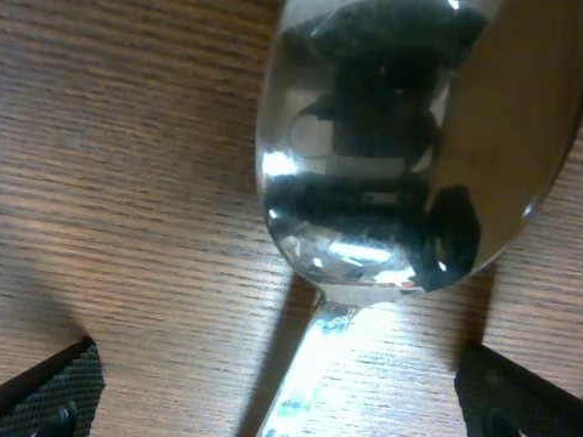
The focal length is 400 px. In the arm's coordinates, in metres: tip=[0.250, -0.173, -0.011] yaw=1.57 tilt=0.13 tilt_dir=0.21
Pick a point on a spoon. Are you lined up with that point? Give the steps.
Spoon: pixel (424, 97)
Where the gripper would land: (272, 358)
Gap right in the picture ≈ 0.020 m
Gap up in the picture ≈ 0.065 m
Picture right, in the arm's axes = (cos(yaw), sin(yaw)) = (cos(1.57), sin(1.57)) = (0.001, 1.000)
Picture up, in the arm's axes = (-sin(yaw), cos(yaw)) = (-1.000, 0.001)
Move = gap right × picture right + gap up × picture up = 0.020 × (0.001, 1.000) + 0.065 × (-1.000, 0.001) = (-0.065, 0.020) m
New position = tip + move = (0.250, -0.173) + (-0.065, 0.020) = (0.185, -0.153) m
Distance to move = √((-0.065)² + 0.020²) = 0.068 m
Lined up (within 0.02 m)? 0.068 ≥ 0.02, so no
